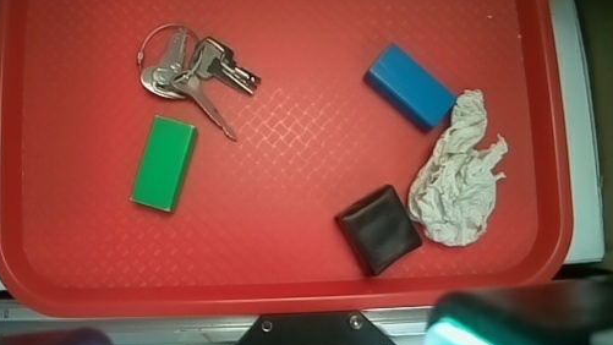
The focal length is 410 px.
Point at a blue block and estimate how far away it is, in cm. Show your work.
Location: (409, 87)
Edge pixels: (377, 60), (444, 117)
Apparent size = sqrt((444 - 377)^2 + (117 - 60)^2) = 88 px
Physical size: about 6.6 cm
Distance = focal length * physical size / apparent size = 410 * 6.6 / 88 = 30.8 cm
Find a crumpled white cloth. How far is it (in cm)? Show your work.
Location: (458, 174)
Edge pixels: (432, 153), (495, 187)
Apparent size = sqrt((495 - 432)^2 + (187 - 153)^2) = 72 px
Physical size: about 5.5 cm
Distance = focal length * physical size / apparent size = 410 * 5.5 / 72 = 31.3 cm
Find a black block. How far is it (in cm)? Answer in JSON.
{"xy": [377, 229], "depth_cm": 28.8}
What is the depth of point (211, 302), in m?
0.28
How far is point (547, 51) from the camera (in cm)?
30.1
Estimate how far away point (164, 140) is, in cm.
29.6
